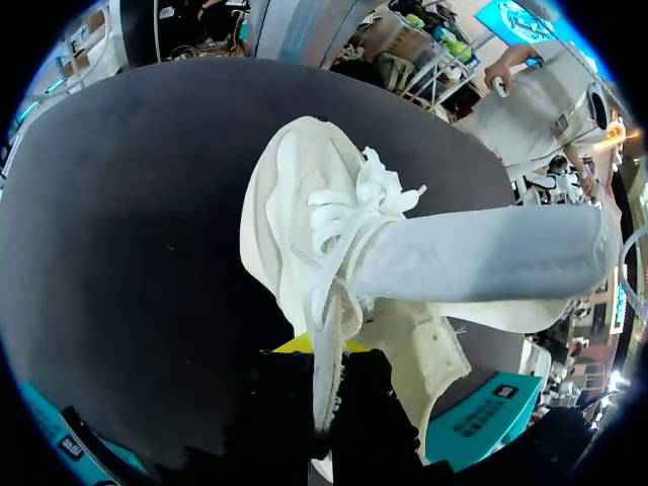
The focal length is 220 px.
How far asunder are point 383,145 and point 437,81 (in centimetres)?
192.2

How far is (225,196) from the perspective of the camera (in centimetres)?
21.0

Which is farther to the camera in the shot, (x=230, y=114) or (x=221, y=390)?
(x=230, y=114)

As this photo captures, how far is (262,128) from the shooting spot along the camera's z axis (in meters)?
0.238

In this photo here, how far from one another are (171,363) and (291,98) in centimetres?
37.7

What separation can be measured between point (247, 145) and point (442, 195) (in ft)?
1.061

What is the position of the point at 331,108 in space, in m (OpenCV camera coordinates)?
(0.015, -0.216, 0.282)

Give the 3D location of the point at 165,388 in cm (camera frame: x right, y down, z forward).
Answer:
(-17.1, 15.3, 14.8)

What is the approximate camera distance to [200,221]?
0.197 m

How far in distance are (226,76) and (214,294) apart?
12.80 inches

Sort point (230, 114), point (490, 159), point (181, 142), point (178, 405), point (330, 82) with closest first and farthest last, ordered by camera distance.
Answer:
1. point (178, 405)
2. point (181, 142)
3. point (230, 114)
4. point (330, 82)
5. point (490, 159)

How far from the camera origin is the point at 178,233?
187mm

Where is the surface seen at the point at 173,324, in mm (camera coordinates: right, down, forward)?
(-150, 77, 169)

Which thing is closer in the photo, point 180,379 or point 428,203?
point 180,379

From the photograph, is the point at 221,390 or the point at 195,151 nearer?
the point at 221,390

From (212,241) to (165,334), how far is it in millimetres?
113

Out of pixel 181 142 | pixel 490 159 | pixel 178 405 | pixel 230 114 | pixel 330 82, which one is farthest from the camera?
pixel 490 159

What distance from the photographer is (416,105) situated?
373mm

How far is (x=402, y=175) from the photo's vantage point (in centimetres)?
30.1

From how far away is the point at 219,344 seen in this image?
18.2 cm

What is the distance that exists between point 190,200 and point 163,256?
6.6 centimetres

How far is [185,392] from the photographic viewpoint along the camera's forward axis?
6.15 inches

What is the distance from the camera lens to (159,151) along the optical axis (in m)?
0.187
